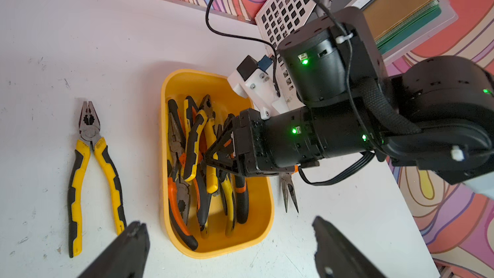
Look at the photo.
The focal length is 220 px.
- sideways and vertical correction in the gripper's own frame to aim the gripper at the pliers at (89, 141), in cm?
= 18.0 left; 7.7 down
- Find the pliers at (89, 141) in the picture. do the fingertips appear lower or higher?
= lower
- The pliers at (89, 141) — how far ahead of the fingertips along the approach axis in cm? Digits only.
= 17.6
